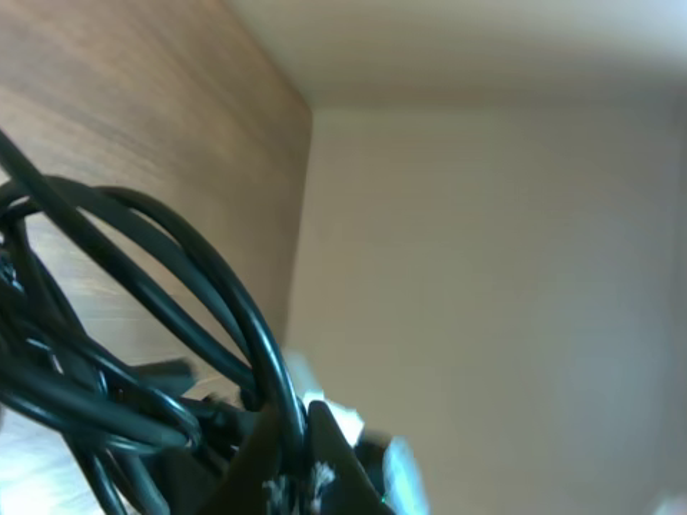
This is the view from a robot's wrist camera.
* **depth of the point at (530,471):** 82.0 centimeters
* **measured depth of the point at (570,468):** 81.0 centimeters
* **distance from camera to the point at (447,293):** 87.5 centimeters
* **the point at (159,87) camera range:** 48.3 centimeters
* **the point at (537,232) depth estimate:** 85.5 centimeters
* **line length the point at (159,87) to the point at (530,471):** 82.5 centimeters
